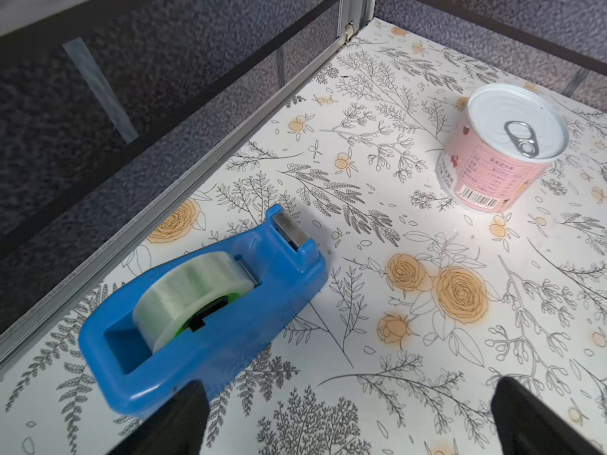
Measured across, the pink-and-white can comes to 2.6 inches.
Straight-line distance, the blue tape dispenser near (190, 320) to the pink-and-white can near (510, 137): 8.7 inches.
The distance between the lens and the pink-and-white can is 8.1 inches.
